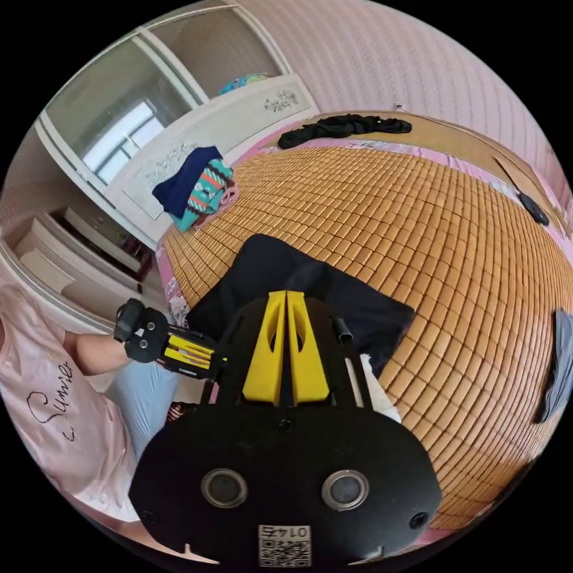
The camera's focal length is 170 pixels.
Tell me which of point (332, 398) and point (354, 178) sits nearer to the lens.
Answer:
Point (332, 398).
If you measured from the camera, would point (381, 235) or point (436, 257) be closer?
Answer:
Point (436, 257).
Camera-wise, point (161, 410) or point (431, 283), which is closer?
Answer:
Point (431, 283).
the depth at point (370, 282)? (in mm)
Answer:
~298 mm.
